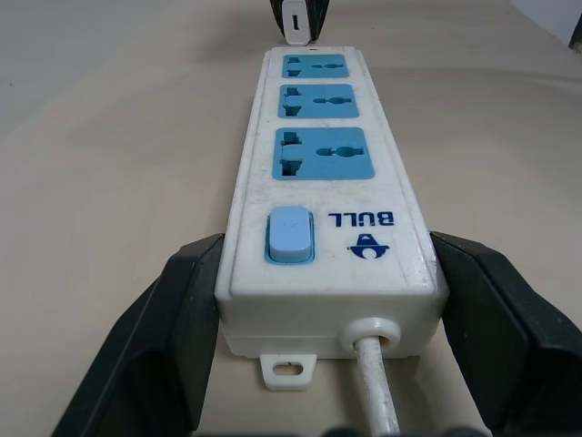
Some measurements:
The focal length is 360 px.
<question>Find the depth of the pale blue switch @ 288,234. Reply in plain English.</question>
<answer>About 87 millimeters.</answer>
<question>Find the depth of the charger @ 298,23. Reply in plain English.</question>
<answer>About 209 millimeters.</answer>
<question>Find the depth of the strip @ 331,173. Reply in plain English.</question>
<answer>About 111 millimeters.</answer>
<question>The pale blue switch @ 288,234 width? Reply in plain English.</question>
<answer>roughly 12 millimeters</answer>
